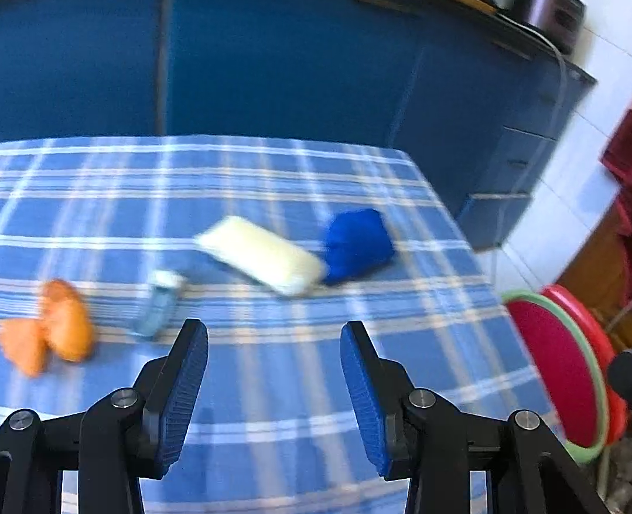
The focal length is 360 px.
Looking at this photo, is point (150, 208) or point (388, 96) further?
point (388, 96)

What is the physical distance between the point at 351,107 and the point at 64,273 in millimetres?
579

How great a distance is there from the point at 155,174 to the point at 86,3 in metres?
0.311

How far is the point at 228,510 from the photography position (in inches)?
6.06

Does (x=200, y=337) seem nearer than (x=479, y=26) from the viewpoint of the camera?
Yes

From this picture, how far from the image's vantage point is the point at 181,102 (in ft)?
1.686

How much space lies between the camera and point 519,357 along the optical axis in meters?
0.273

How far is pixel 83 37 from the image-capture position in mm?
367

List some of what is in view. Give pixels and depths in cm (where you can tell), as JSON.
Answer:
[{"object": "cream white packet", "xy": [262, 262], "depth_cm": 25.4}, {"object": "blue pouch", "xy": [359, 239], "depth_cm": 27.8}, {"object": "small clear-blue tube", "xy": [160, 306]}, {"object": "blue checked tablecloth", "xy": [274, 397], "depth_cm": 21.0}]

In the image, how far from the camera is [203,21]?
431 mm

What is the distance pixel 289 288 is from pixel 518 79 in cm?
87.4

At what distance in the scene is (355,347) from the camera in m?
0.105

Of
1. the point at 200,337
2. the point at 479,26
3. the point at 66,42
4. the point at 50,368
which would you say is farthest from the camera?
the point at 479,26

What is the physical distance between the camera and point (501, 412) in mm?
233

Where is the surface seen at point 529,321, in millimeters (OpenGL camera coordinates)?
(307, -95, -447)

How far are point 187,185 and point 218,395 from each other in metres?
0.208

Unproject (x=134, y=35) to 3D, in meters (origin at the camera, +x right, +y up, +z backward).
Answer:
(-0.257, 0.321, -0.404)

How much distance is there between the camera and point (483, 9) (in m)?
0.553
